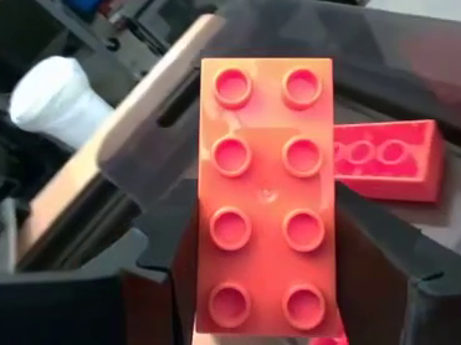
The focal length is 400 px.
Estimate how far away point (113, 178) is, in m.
0.23
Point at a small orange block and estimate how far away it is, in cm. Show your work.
Location: (388, 153)
Edges: (388, 123), (388, 199)
Apparent size = 199 - 123 = 76 px
Actual size ~ 3.6 cm
Depth = focal length * actual size / apparent size = 400 * 3.6 / 76 = 18.9 cm
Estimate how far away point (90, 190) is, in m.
0.36
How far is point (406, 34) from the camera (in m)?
0.16
